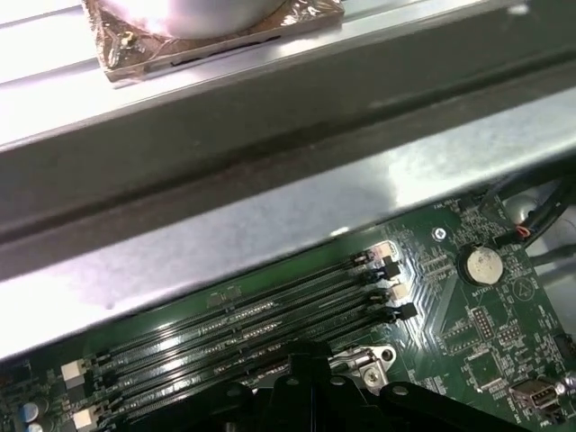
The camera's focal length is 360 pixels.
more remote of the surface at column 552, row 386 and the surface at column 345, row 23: the surface at column 345, row 23
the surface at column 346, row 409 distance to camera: 9.5 cm
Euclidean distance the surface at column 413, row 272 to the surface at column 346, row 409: 11.1 cm
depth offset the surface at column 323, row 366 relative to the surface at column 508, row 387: -6.2 cm
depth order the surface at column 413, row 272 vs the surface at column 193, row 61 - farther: the surface at column 193, row 61
